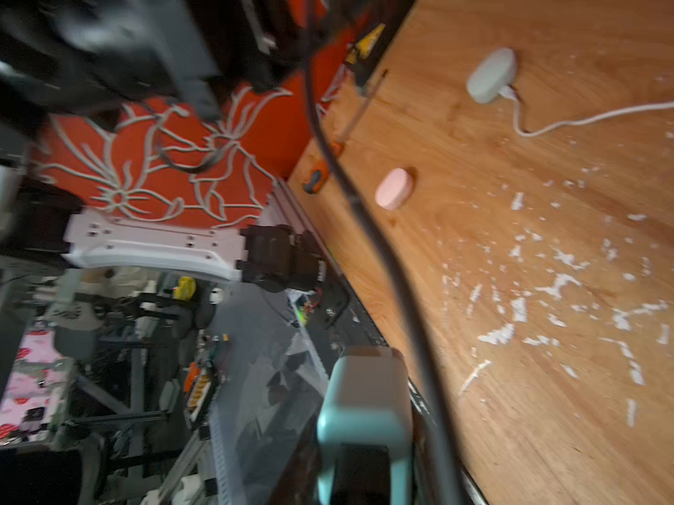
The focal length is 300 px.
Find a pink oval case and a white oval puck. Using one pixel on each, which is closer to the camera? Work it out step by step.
Pink oval case: at (393, 188), depth ≈ 43.6 cm
White oval puck: at (490, 76), depth ≈ 37.0 cm
Depths: 37.0 < 43.6
Closer: white oval puck
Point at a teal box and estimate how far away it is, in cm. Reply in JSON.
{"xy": [365, 399], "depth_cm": 8.3}
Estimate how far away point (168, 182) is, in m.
0.64
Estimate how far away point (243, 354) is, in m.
0.67
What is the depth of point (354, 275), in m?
0.49
